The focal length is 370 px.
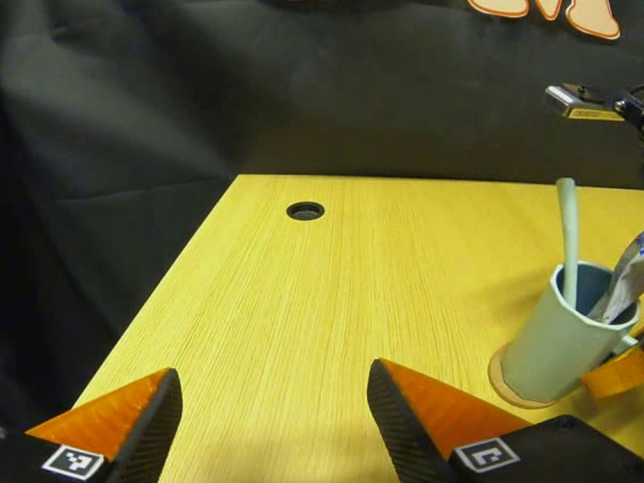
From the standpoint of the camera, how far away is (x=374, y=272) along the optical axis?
1.292 feet

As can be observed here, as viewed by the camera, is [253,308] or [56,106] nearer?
[253,308]

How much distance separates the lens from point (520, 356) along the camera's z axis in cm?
24.3

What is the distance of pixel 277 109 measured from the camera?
53.5 centimetres

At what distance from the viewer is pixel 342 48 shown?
471 millimetres

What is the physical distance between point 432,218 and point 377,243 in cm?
10.9

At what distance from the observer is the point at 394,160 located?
593 millimetres

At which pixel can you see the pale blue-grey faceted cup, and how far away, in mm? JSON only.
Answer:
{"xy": [560, 338], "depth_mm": 206}

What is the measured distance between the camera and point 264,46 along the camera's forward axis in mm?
464

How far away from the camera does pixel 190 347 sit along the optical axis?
0.948 ft

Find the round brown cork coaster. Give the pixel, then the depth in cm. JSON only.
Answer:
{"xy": [500, 389], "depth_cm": 24.5}

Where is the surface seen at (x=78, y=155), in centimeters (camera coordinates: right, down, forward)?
(-40.2, -16.0, 49.2)

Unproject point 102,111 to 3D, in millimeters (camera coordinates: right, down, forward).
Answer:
(-346, -234, 470)

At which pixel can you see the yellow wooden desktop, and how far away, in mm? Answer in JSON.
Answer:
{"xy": [341, 291], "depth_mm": 363}

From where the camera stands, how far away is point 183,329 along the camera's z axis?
307 millimetres

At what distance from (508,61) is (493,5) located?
109 millimetres

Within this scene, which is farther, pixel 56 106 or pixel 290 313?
pixel 56 106

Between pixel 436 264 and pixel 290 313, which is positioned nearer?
pixel 290 313

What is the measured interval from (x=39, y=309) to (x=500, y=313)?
0.73 m

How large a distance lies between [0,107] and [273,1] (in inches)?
19.24
